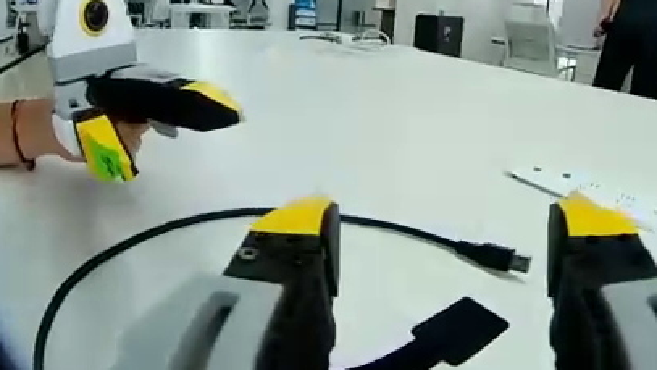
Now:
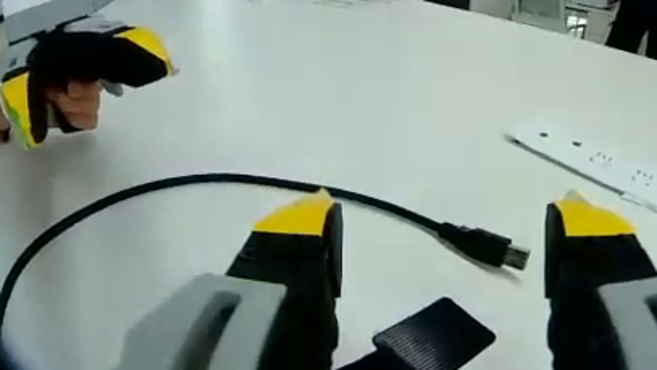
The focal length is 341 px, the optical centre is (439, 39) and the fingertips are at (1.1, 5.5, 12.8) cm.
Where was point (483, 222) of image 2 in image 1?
[489, 239]
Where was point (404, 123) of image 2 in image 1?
[413, 163]
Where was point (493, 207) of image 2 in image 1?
[493, 230]
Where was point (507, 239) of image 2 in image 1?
[512, 249]
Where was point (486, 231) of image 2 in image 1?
[494, 244]
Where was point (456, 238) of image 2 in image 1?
[468, 251]
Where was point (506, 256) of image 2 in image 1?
[511, 262]
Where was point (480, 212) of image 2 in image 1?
[483, 233]
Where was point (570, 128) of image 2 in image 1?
[562, 161]
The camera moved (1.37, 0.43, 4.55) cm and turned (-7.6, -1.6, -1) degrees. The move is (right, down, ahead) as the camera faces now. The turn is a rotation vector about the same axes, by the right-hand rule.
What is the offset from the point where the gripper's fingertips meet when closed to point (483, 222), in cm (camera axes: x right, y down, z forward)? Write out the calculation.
Match in image 1: (489, 239)
Lens distortion: too large to triangulate
Depth ≈ 19.1 cm
Right of the camera ≈ 2.8 cm
Down from the camera ≈ 11.5 cm
Offset = (right, down, depth) - fingertips = (2.8, 11.5, 19.1) - (1.1, 5.5, 12.8) = (1.7, 6.0, 6.3) cm
Would the fingertips close on that exact spot? no
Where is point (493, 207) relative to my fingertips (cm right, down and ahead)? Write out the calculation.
Match in image 1: (493, 230)
Lens distortion: too large to triangulate
Depth ≈ 20.5 cm
Right of the camera ≈ 3.5 cm
Down from the camera ≈ 11.2 cm
Offset = (right, down, depth) - fingertips = (3.5, 11.2, 20.5) - (1.1, 5.5, 12.8) = (2.4, 5.7, 7.7) cm
Would the fingertips close on that exact spot? no
